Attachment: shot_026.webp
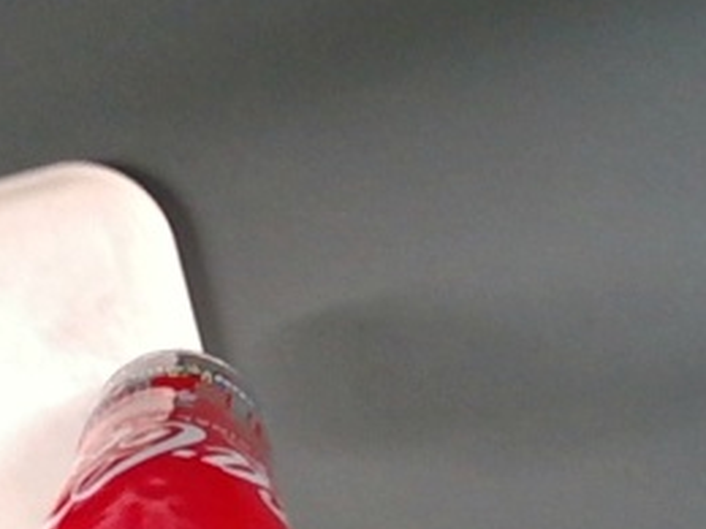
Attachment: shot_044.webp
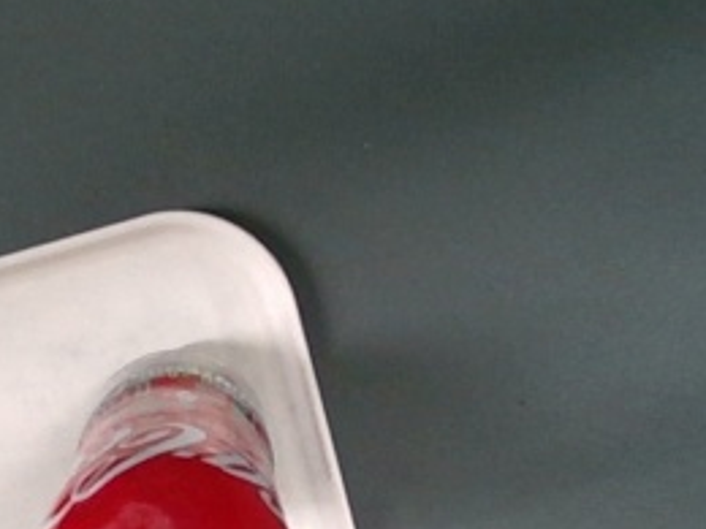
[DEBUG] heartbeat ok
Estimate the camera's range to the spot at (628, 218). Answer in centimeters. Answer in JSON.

{"estimate_cm": 31.1}

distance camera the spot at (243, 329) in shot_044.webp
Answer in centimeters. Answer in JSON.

{"estimate_cm": 30.3}

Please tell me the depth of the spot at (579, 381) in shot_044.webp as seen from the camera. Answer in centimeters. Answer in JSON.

{"estimate_cm": 31.3}

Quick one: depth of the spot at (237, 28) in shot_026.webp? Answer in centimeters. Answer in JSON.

{"estimate_cm": 36.5}

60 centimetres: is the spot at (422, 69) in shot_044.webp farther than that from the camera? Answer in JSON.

{"estimate": false}

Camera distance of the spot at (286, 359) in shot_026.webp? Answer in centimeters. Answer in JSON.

{"estimate_cm": 37.6}

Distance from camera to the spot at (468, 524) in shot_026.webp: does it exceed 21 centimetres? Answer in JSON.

{"estimate": true}

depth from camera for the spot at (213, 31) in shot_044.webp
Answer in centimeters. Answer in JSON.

{"estimate_cm": 29.9}

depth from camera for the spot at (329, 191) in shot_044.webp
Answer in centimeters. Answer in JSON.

{"estimate_cm": 30.4}

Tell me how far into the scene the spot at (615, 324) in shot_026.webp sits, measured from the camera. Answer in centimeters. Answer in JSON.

{"estimate_cm": 38.6}

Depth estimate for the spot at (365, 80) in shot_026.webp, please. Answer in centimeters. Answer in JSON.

{"estimate_cm": 37.1}

